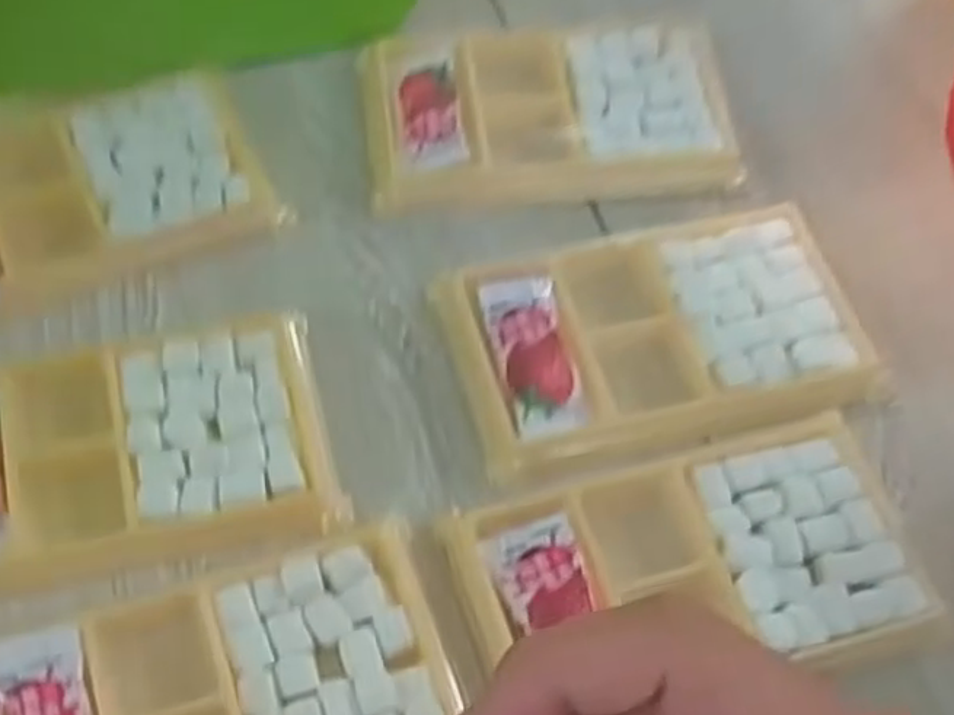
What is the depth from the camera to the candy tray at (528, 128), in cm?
37.0
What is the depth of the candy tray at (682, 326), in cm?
32.9
